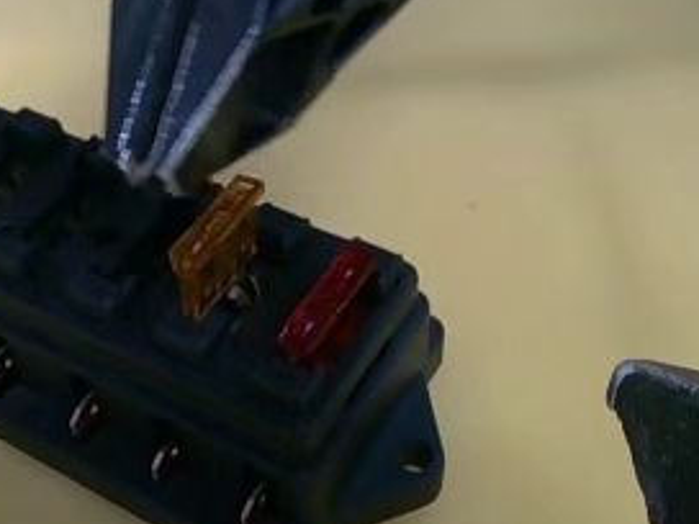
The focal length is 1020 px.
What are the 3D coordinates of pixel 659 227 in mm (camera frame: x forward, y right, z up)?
(197, 55, 6)

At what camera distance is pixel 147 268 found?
0.486ft

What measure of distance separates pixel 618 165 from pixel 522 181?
20 mm

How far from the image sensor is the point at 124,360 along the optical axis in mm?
139

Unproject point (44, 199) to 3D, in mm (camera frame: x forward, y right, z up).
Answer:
(152, -47, 10)

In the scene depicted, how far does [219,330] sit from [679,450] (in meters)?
0.063

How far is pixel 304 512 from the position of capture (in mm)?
139

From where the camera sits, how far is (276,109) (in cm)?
12.4

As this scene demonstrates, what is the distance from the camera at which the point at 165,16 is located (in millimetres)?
107

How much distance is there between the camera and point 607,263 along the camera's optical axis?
0.622 ft

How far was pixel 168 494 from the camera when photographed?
14.3 centimetres

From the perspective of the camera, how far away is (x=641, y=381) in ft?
0.336

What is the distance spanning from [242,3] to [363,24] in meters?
0.026

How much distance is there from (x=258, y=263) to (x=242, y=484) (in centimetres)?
3.2

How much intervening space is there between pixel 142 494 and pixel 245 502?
15 millimetres

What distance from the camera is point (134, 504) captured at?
146mm

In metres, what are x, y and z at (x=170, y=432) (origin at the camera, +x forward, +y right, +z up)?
(0.145, -0.026, -0.025)

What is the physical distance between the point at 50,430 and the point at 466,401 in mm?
66
